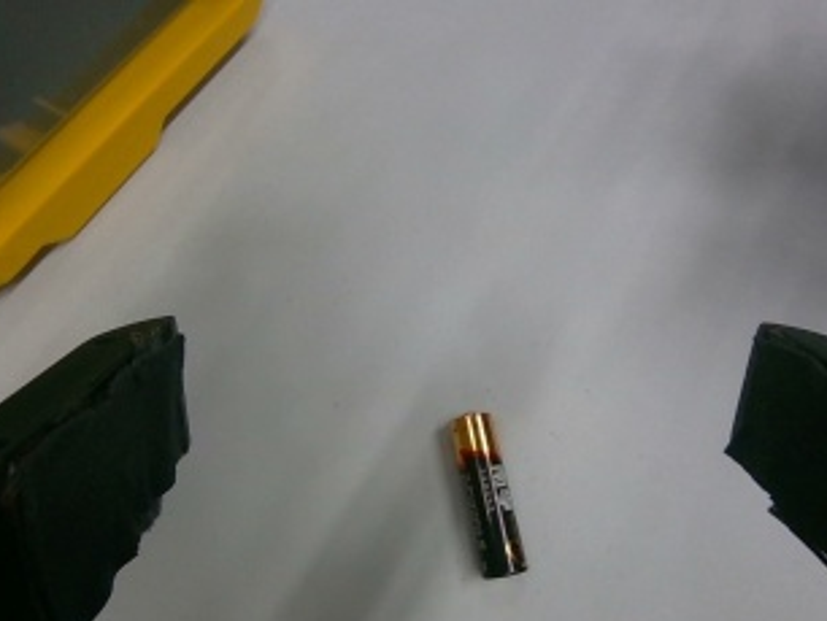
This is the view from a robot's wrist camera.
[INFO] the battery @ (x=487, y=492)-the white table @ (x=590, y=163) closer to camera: the battery
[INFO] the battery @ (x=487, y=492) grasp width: 13 mm
